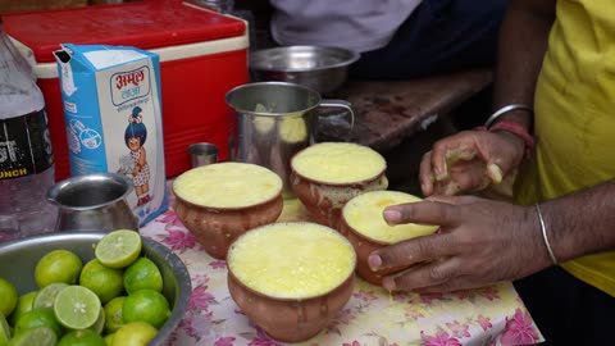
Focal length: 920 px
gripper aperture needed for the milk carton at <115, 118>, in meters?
0.105 m
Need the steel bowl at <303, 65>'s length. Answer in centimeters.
17.2 cm
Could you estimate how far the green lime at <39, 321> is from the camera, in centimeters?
81.4 cm
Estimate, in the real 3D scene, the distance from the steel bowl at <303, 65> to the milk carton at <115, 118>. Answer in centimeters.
58.8 cm
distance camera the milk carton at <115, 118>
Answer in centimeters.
97.6 cm
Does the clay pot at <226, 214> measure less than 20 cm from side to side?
Yep
